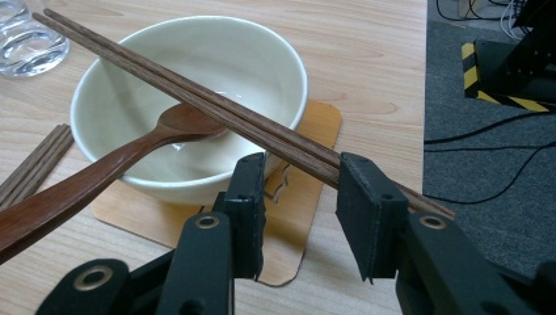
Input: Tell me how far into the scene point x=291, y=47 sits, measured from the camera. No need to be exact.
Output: 16 cm.
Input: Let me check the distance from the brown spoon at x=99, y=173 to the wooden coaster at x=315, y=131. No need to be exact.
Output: 14 cm.
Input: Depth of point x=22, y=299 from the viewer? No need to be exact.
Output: 16 cm.
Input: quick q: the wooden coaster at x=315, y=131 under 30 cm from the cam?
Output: Yes.
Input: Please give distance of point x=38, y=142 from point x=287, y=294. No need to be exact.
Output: 22 cm.
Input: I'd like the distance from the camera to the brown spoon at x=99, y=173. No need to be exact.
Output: 11 cm.
